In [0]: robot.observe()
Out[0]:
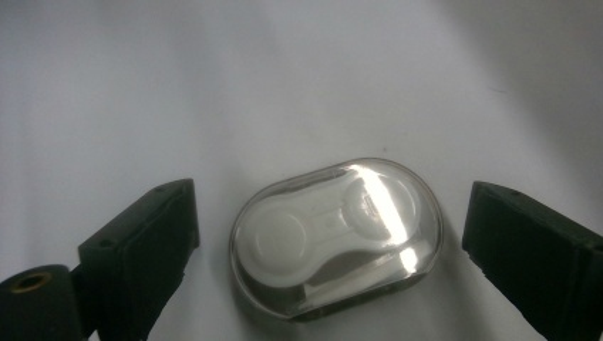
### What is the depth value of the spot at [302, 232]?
0.090 m

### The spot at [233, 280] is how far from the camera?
0.104 m

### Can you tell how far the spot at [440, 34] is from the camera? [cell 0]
0.136 m

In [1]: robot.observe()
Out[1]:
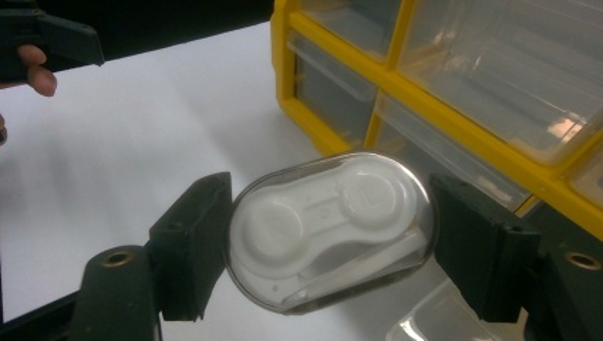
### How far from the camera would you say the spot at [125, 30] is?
0.430 m

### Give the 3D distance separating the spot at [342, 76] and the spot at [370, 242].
0.207 m

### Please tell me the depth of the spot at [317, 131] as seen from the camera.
0.320 m

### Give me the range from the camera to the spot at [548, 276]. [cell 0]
0.061 m

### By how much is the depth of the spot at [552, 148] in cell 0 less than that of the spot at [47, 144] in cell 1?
0.208 m

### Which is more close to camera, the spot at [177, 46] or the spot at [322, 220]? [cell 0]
The spot at [322, 220]

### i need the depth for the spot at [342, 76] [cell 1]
0.255 m

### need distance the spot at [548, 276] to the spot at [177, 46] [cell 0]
0.151 m

